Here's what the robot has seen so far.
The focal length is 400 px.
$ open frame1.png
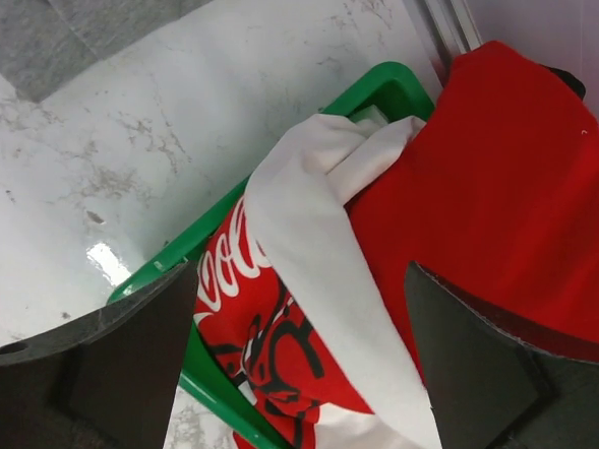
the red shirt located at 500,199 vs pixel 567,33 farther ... Pixel 567,33.
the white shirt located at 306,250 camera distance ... 180 mm.
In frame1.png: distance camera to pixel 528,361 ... 67 mm.
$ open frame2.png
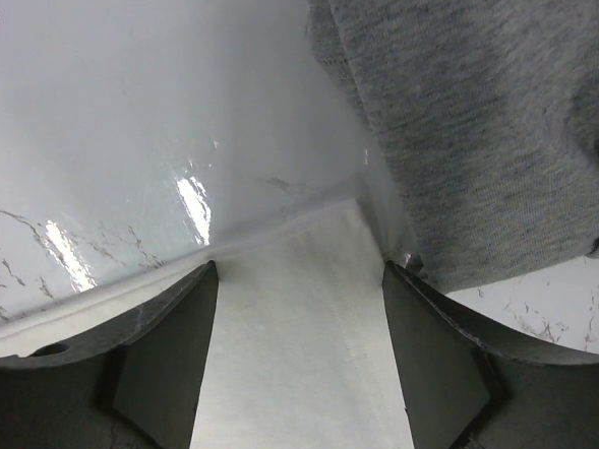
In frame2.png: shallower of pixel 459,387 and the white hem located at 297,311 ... Pixel 459,387.
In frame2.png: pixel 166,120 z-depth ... 135 mm.
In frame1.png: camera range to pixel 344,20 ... 288 mm.
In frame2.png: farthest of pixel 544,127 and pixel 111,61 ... Pixel 111,61.
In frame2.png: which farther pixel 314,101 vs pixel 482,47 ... Pixel 314,101.
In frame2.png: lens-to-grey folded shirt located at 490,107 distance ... 90 mm.
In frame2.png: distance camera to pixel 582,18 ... 85 mm.
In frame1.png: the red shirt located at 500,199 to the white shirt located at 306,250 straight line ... 91 mm.
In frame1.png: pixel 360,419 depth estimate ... 281 mm.
